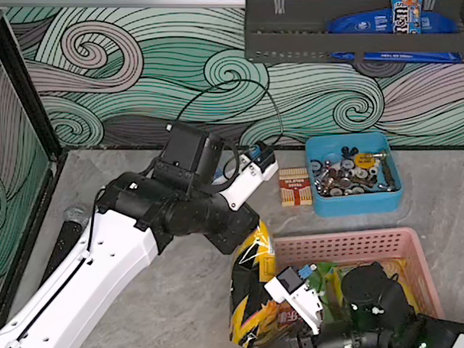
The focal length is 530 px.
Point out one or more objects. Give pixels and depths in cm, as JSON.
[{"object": "blue snack package on shelf", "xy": [405, 15], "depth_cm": 91.5}, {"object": "assorted small parts in tray", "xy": [355, 174], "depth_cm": 117.3}]
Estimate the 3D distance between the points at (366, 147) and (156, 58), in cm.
50.9
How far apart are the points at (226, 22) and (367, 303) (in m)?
0.666
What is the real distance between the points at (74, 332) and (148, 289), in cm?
54.6
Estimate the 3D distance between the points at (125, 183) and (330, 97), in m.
0.716
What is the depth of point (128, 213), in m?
0.527
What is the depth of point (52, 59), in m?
1.099
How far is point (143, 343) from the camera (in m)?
0.929
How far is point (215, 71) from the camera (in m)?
1.128
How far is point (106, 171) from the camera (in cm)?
119.8
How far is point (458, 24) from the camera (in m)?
0.963
